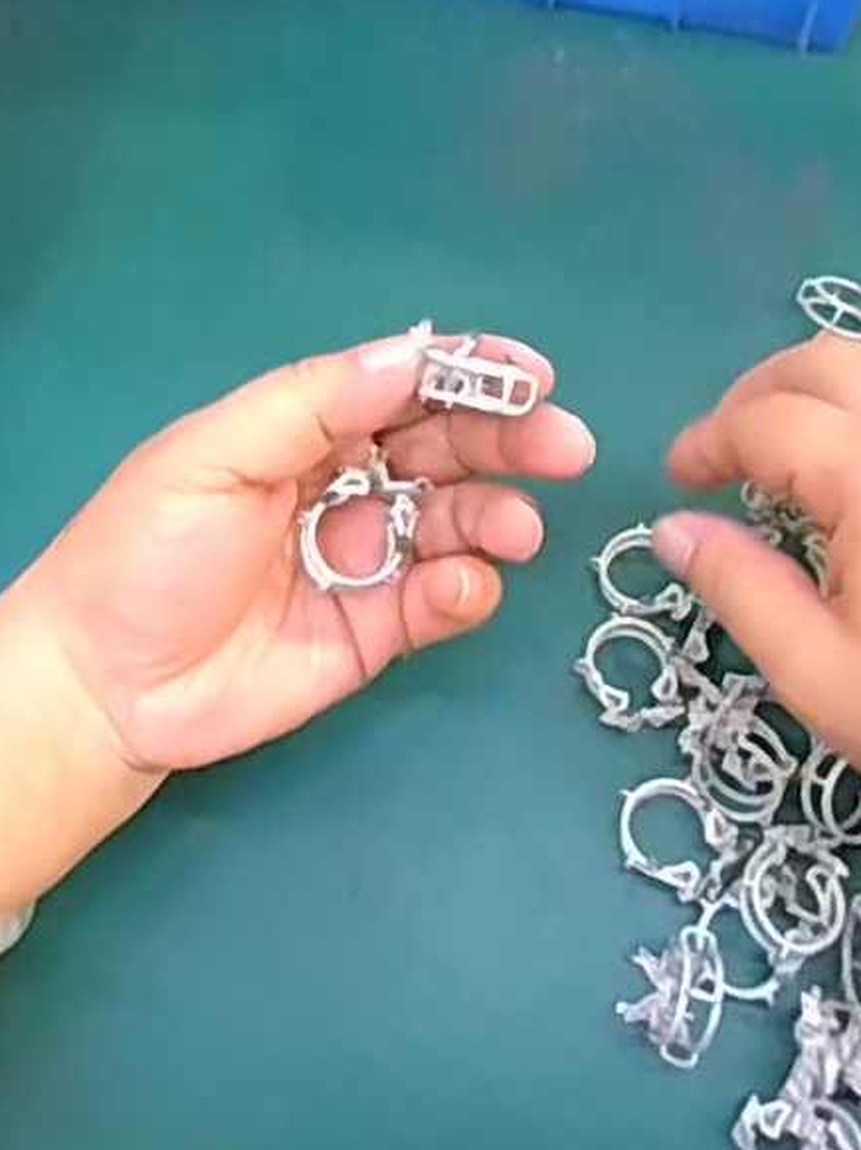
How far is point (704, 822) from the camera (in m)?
0.29
